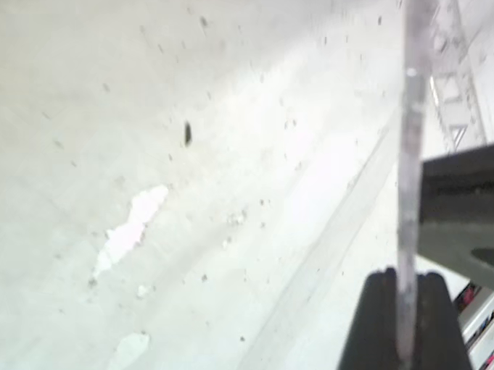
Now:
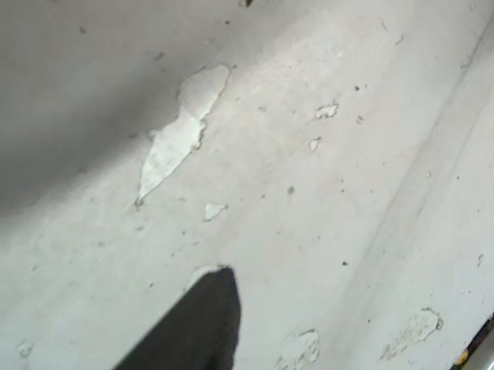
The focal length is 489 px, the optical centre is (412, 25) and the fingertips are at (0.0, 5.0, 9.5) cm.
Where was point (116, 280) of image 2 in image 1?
[68, 339]
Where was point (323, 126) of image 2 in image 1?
[233, 230]
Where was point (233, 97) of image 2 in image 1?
[169, 208]
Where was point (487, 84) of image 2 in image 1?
[369, 200]
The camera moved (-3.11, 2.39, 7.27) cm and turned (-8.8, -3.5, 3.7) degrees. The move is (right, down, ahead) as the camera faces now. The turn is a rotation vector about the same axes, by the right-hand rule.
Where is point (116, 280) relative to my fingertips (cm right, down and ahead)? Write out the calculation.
Same point in image 1: (68, 339)
Lens distortion: small, but non-square pixels can throw off triangulation
Depth ~ 12.2 cm
Right of the camera ~ -7.4 cm
Down from the camera ~ 6.0 cm
From the fingertips = (right, down, depth) - fingertips = (-7.4, 6.0, 12.2) - (0.0, 5.0, 9.5) = (-7.4, 1.0, 2.7) cm
Between the fingers? no
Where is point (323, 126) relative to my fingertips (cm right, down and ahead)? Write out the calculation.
Same point in image 1: (233, 230)
Lens distortion: small
Corrected for the turn = (233, 230) rotated by (8.8, 3.5, -3.7) degrees = (285, 153)
Shift in x = 285 - 323 = -38 px
Pixels from centre = 285 - 412 = -127 px
Depth = (focal length * move right - pixels from centre * move ahead) / shift = (489 * (-3.11) - (-127) * 7.27) / (-38) = (-1520.79 - (-923.29)) / (-38) = -597.5 / (-38) = 15.7 cm
Right of the camera ~ -2.9 cm
Down from the camera ~ 3.0 cm
From the fingertips = (right, down, depth) - fingertips = (-2.9, 3.0, 15.7) - (0.0, 5.0, 9.5) = (-2.9, -2.0, 6.2) cm
Between the fingers? no
